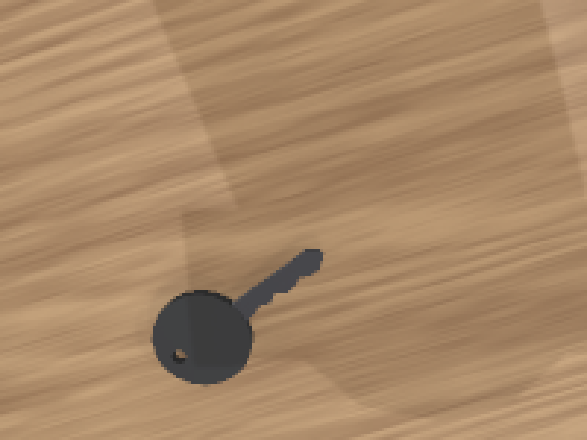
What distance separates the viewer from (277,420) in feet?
0.827

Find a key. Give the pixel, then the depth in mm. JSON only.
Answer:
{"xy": [218, 324], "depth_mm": 240}

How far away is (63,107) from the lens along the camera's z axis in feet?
0.749

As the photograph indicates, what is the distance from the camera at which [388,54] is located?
210 mm

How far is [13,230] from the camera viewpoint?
9.55 inches
